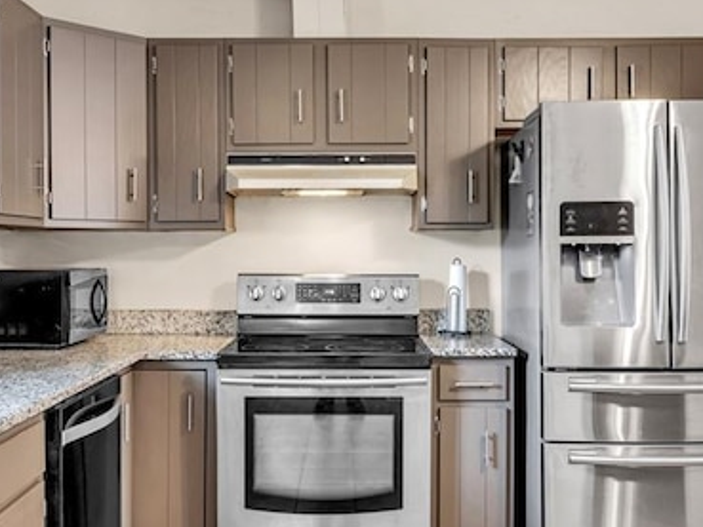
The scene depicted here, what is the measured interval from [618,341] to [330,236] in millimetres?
1423

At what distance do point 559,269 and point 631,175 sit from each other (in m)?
0.41

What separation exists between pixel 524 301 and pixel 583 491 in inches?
28.4

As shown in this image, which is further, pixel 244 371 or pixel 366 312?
pixel 366 312

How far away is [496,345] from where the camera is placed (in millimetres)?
2806

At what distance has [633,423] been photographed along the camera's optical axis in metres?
2.43

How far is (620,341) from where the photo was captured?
2.42 m

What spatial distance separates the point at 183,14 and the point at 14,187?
1.34 m

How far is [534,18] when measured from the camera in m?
3.29

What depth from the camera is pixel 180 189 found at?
9.92 feet

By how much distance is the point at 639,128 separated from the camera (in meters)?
2.42

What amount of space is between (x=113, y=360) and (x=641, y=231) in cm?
192

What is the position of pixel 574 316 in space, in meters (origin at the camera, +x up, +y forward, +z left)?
(-0.19, 2.46, -0.80)

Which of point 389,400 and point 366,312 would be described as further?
point 366,312

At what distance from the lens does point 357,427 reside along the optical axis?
2.58 m

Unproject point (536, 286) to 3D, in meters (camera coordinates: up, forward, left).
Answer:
(-0.08, 2.51, -0.67)

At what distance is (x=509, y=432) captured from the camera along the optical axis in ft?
8.82

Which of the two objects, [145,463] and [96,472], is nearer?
[96,472]

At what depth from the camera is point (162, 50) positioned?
3000 millimetres

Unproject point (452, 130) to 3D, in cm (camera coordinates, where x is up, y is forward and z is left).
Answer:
(58, 301, -44)

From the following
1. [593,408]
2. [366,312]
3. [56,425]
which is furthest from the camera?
[366,312]

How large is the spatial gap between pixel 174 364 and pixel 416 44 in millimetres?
1680

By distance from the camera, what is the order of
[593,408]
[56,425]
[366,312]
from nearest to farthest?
1. [56,425]
2. [593,408]
3. [366,312]
